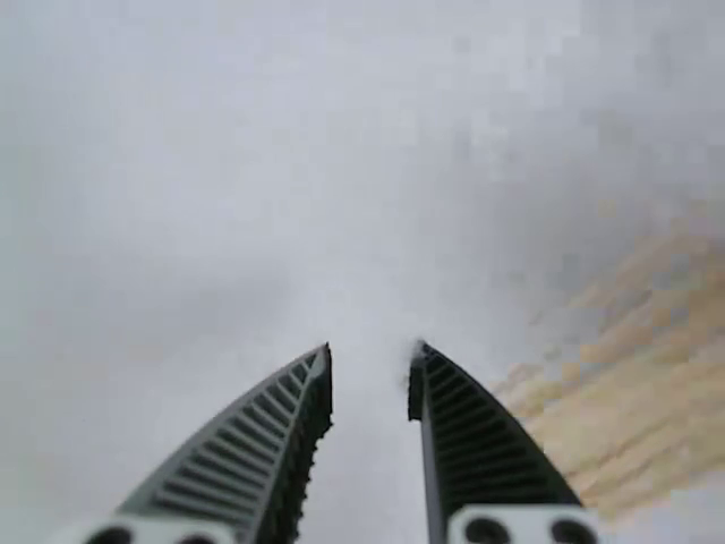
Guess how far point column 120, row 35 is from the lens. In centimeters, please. 17.8 centimeters
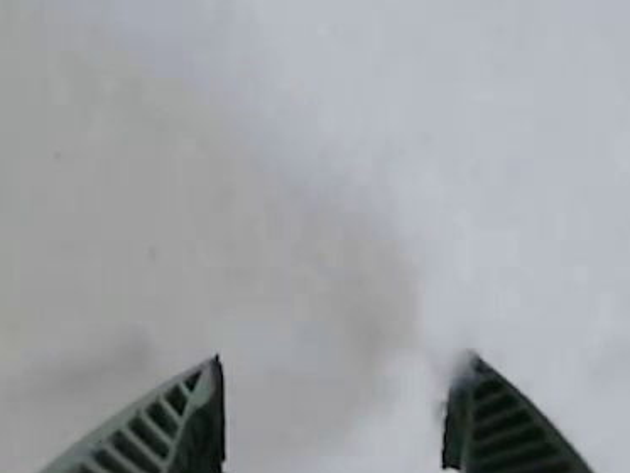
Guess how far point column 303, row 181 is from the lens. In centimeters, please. 13.7 centimeters
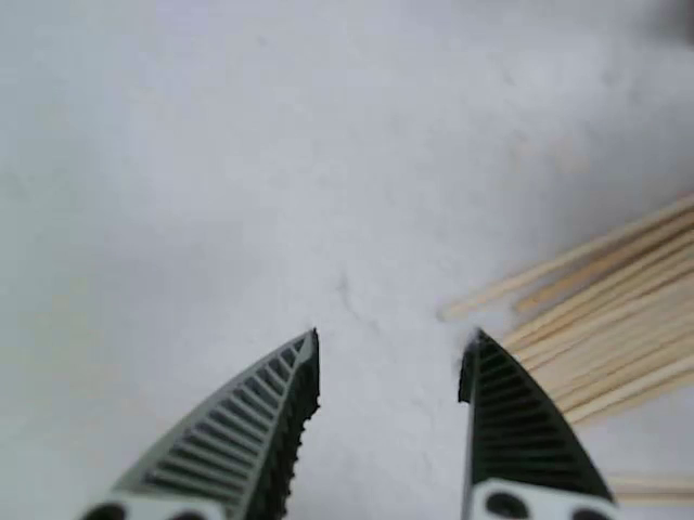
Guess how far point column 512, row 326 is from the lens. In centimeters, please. 25.6 centimeters
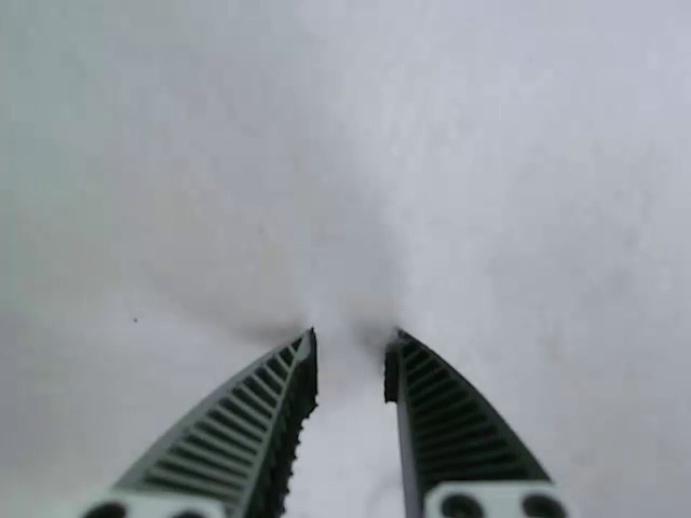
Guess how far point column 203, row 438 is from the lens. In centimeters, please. 9.0 centimeters
